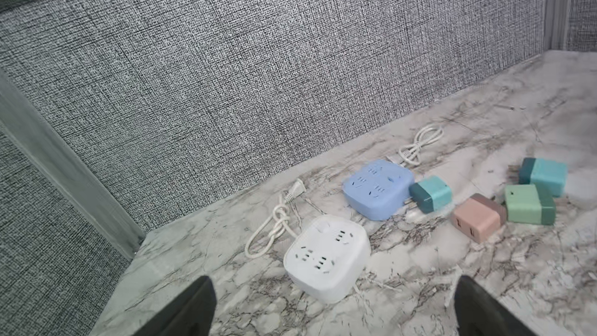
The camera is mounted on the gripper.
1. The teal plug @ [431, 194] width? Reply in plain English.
49 millimeters wide.
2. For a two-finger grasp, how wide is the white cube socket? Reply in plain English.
Somewhere near 99 millimeters.
